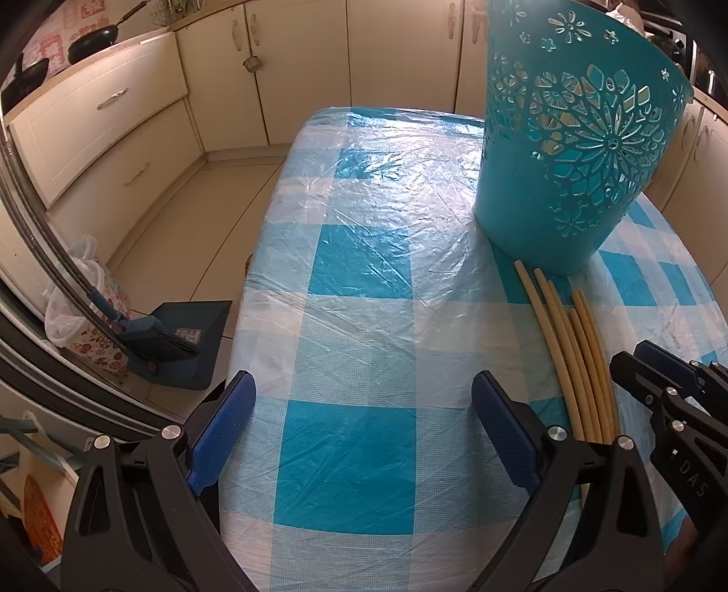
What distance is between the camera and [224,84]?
0.776 meters

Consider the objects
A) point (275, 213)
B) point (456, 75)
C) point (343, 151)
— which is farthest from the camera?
point (456, 75)

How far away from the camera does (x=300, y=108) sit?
0.877m

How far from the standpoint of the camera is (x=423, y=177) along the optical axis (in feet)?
0.698

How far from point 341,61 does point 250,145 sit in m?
0.556

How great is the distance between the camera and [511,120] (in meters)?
0.108

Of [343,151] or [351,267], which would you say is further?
[343,151]

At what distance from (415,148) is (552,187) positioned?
16.5 centimetres

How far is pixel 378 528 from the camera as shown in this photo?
0.081m

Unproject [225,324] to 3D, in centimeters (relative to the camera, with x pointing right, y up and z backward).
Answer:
(-33.3, -6.9, -62.7)

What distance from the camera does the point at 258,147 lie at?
3.445 feet

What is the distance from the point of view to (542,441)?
62mm

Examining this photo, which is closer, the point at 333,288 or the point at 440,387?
the point at 440,387

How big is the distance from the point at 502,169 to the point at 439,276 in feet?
0.241

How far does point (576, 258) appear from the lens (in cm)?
13.8

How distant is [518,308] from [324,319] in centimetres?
10.7

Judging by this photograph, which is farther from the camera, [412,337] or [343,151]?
[343,151]

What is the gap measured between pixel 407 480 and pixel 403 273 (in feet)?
0.347

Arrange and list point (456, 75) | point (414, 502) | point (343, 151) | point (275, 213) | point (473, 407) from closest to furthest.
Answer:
point (414, 502), point (473, 407), point (275, 213), point (343, 151), point (456, 75)

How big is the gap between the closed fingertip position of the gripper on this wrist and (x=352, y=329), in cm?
2.0

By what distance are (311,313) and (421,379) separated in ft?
0.205

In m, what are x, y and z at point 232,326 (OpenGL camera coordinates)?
(-0.313, -0.072, -0.623)

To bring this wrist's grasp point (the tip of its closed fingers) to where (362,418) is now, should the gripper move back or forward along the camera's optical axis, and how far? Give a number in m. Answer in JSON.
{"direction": "back", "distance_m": 0.021}

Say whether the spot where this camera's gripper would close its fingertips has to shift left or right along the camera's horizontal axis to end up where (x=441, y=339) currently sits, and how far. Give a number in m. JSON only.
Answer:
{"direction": "right", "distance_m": 0.039}

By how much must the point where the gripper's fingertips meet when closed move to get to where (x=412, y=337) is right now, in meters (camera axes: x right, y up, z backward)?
(0.025, 0.015, -0.002)

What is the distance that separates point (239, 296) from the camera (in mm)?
678

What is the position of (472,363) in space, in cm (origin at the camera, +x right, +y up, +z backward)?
(5.2, -3.2, -12.3)
